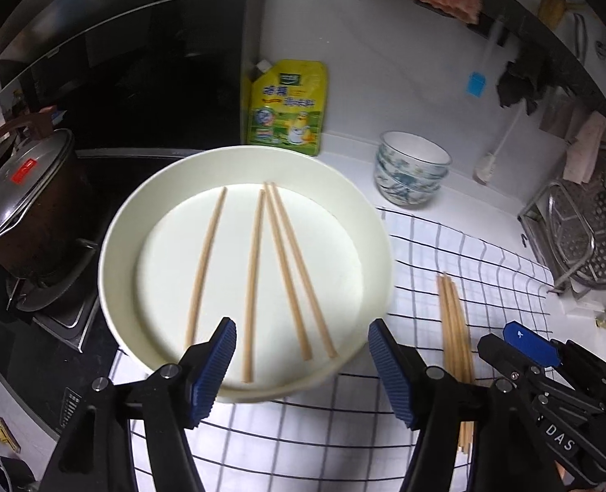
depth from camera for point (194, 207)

That's 0.304 metres.

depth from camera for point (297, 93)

That's 0.372 metres.

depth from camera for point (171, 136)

That's 0.384 metres.

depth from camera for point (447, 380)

That's 0.065 metres.

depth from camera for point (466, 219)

That's 0.419 metres.

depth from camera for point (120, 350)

That's 0.203 metres.

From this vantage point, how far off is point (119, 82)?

It's 0.289 metres away.

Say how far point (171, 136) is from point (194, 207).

Looks like 0.196 metres.

